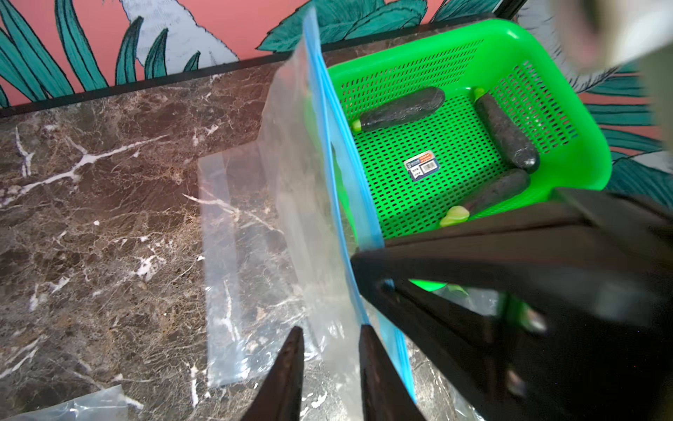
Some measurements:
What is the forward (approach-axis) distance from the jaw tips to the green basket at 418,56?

31.2 centimetres

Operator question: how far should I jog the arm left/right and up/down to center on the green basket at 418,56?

right by 12.2 centimetres / up by 11.1 centimetres

